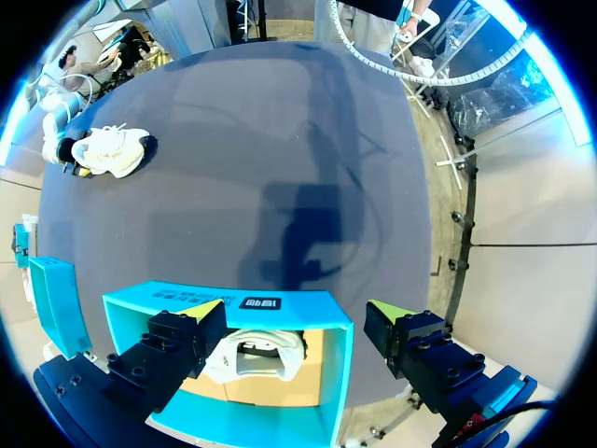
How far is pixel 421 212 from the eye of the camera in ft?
1.167

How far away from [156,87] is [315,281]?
0.668 m

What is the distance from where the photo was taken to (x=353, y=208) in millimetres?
349

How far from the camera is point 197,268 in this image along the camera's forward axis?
0.329 meters

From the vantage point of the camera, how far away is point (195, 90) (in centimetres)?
35.0

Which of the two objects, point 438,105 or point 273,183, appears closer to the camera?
point 273,183

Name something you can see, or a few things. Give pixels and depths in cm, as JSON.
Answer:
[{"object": "shoebox", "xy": [232, 297], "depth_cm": 28.4}]

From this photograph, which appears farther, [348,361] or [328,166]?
[328,166]

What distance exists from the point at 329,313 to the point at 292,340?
0.071 metres

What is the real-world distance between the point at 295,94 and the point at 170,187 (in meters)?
0.328

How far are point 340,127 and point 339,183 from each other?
12.3cm

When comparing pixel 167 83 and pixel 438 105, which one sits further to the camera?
pixel 438 105

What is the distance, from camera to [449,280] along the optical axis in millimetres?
1161

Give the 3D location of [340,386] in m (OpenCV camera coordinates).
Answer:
(0.058, 0.212, 0.197)

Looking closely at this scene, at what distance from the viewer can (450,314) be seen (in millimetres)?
1147

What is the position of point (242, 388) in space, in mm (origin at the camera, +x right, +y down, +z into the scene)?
(-117, 347, 311)

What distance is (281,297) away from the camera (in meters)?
0.296

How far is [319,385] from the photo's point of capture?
1.051 feet
